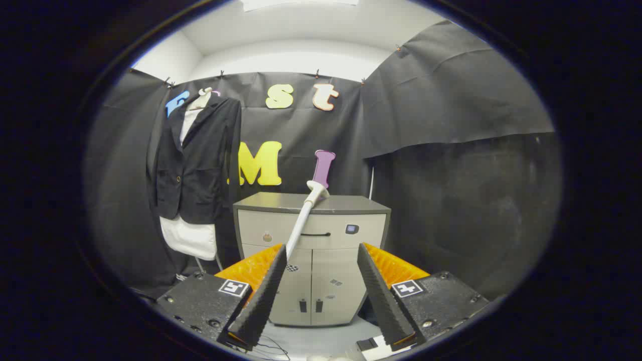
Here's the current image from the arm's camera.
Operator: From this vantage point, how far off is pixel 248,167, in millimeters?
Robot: 957 millimeters.
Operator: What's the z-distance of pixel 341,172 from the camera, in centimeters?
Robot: 111.1 centimeters.
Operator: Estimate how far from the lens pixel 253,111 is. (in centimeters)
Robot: 94.2 centimeters.
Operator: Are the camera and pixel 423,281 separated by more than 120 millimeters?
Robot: No.
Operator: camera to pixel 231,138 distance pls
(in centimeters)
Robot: 55.4 centimeters.
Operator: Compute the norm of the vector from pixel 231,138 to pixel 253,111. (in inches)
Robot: 21.8 inches.
